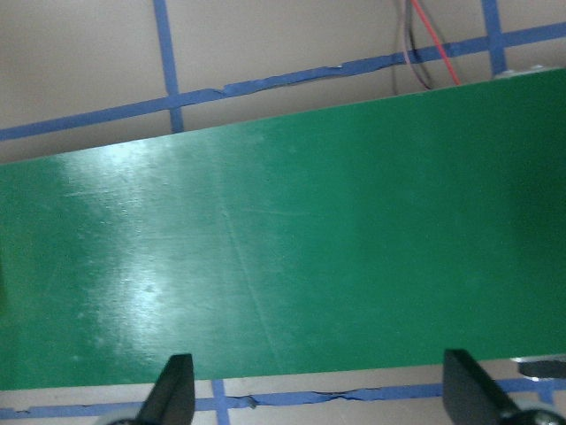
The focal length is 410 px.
- which one closer to camera, the spot at x=235, y=62 or the spot at x=203, y=286?
- the spot at x=203, y=286
- Depth ordering question: the spot at x=99, y=164 in front of the spot at x=531, y=127 relative to the camera? Answer yes or no.
- no
- What's the camera depth reading for the spot at x=85, y=328?
- 270 millimetres
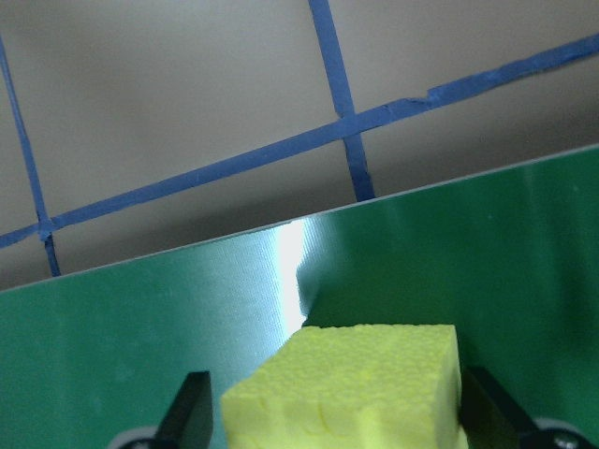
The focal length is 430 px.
- which one closer to camera, the spot at x=471, y=346 or the spot at x=464, y=145?
- the spot at x=471, y=346
- Depth ordering question: the spot at x=410, y=365 in front of the spot at x=466, y=70 relative to the camera? Answer yes or no.
- yes
- What's the camera depth reading for the spot at x=68, y=237?
- 314 millimetres
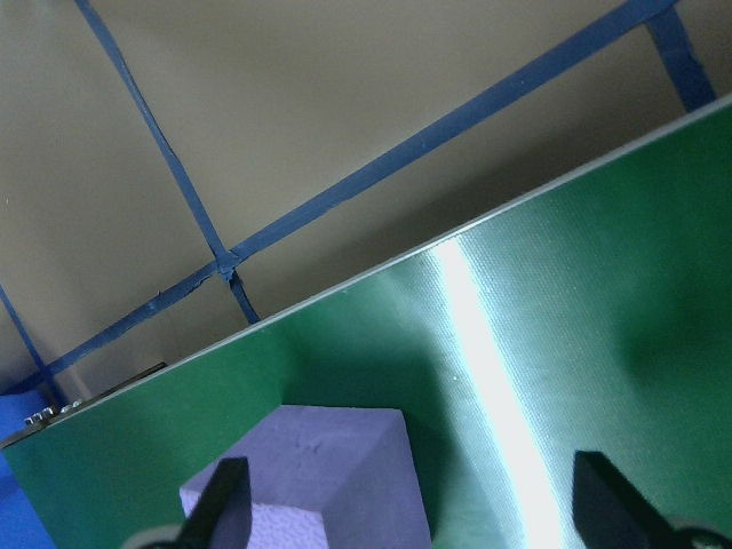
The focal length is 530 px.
- which one closer to camera, the spot at x=477, y=36 or the spot at x=466, y=311?
- the spot at x=466, y=311
- Depth ordering question: the spot at x=378, y=238 in front of the spot at x=253, y=483 relative to the camera? Answer yes or no.
- no
- What's the camera depth reading for the spot at x=69, y=253?
- 376 millimetres
